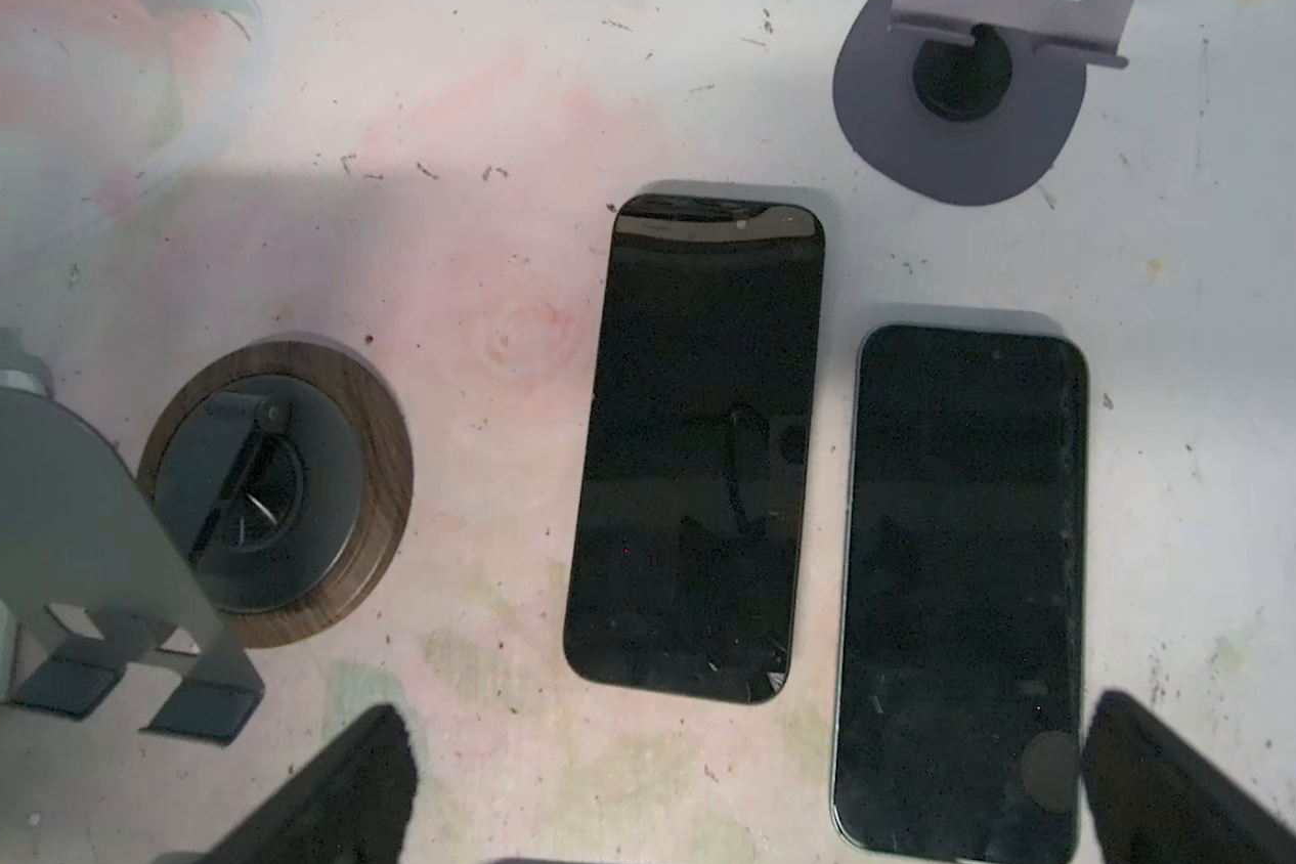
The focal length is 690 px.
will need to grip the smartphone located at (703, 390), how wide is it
around 0.072 metres
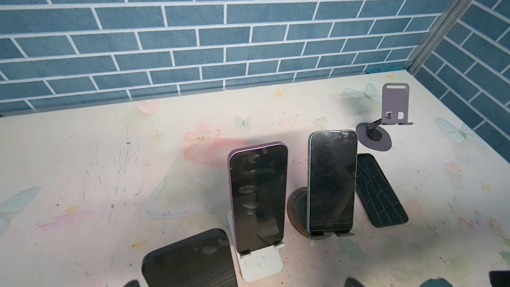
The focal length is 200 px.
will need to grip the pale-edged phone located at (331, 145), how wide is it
around 0.072 metres
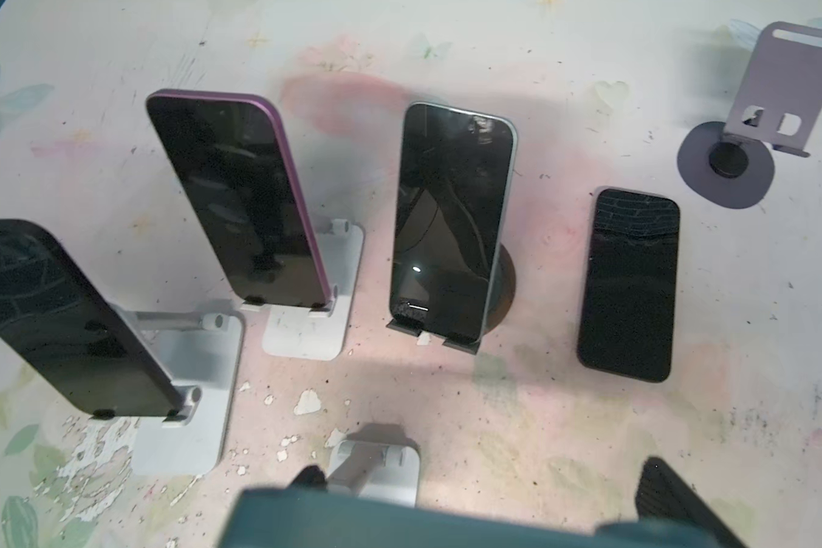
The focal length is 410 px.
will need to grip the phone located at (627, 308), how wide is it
around 0.073 metres
